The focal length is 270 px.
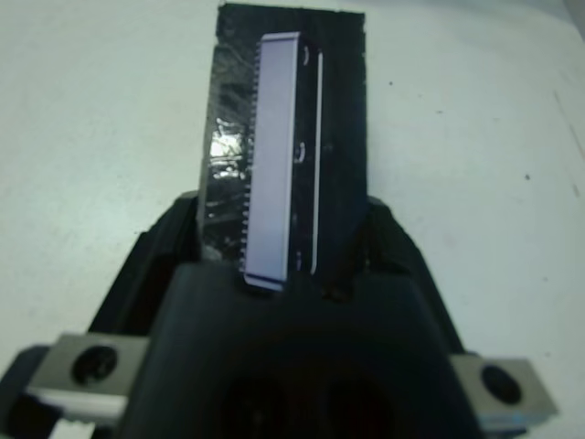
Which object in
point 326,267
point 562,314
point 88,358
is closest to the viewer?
point 88,358

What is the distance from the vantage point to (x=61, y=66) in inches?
6.00

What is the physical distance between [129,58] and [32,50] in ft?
0.193

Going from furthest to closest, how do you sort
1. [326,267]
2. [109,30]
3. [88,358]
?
[109,30]
[326,267]
[88,358]

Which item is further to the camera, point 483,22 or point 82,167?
point 483,22

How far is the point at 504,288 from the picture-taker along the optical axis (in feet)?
0.419

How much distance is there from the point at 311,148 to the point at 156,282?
0.067 m

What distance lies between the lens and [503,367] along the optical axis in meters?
0.051

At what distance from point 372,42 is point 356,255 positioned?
0.157 m

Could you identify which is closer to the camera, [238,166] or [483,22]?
[238,166]

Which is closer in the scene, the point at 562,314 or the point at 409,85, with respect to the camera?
the point at 562,314

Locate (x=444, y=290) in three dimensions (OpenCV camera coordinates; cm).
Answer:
(7.8, 3.2, 12.5)

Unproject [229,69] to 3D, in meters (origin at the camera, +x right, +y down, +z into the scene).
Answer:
(-0.019, -0.060, 0.108)

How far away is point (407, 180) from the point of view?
14.5 centimetres

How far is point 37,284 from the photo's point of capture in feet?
0.350

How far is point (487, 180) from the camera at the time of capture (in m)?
0.149

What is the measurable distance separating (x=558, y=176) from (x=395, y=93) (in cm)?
10.9

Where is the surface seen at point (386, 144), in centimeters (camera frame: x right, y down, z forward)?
(6.2, -4.3, 15.2)

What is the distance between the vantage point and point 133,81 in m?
0.153

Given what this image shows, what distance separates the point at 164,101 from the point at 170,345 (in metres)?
0.145

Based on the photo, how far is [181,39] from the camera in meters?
0.166

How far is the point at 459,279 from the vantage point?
12.7 cm
